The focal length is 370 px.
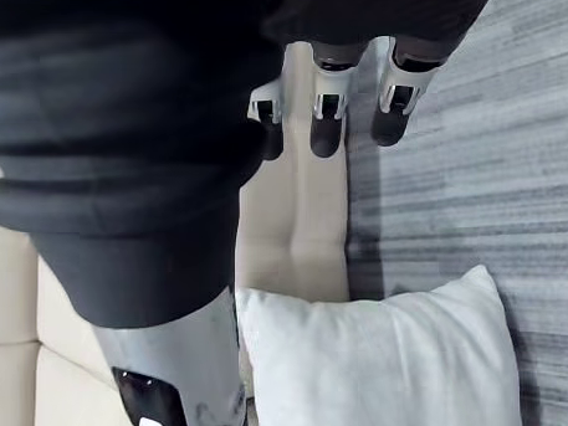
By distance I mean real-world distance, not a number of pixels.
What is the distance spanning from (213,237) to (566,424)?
65.3cm

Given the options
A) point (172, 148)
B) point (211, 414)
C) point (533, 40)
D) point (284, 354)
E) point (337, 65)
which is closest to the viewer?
point (172, 148)

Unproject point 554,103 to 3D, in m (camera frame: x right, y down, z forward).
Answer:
(0.398, -0.160, 0.573)

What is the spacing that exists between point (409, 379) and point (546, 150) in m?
0.392

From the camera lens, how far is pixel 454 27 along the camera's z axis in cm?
8.2

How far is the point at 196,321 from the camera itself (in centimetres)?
6.4

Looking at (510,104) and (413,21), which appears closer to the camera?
(413,21)

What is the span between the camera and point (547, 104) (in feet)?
1.899

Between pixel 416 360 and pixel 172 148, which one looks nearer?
pixel 172 148

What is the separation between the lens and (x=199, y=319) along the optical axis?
0.064 metres

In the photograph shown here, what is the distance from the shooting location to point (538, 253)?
0.556 metres

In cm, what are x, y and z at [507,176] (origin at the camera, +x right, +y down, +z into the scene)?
(34.6, -5.5, 59.8)

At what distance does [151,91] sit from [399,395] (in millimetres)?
490

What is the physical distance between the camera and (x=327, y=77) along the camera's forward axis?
156 mm

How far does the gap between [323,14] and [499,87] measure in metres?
0.674

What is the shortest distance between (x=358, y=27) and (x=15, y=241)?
97.8cm

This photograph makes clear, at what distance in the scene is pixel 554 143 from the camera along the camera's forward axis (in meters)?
0.567

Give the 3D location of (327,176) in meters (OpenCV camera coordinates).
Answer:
(0.085, -0.071, 0.745)

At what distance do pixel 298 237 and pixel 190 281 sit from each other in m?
0.610

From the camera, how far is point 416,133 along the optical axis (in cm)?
69.9

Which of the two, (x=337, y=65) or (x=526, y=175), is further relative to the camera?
(x=526, y=175)

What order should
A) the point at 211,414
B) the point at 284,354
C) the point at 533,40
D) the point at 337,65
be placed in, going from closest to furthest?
the point at 211,414
the point at 337,65
the point at 284,354
the point at 533,40

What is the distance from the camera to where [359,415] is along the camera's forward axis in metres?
0.419
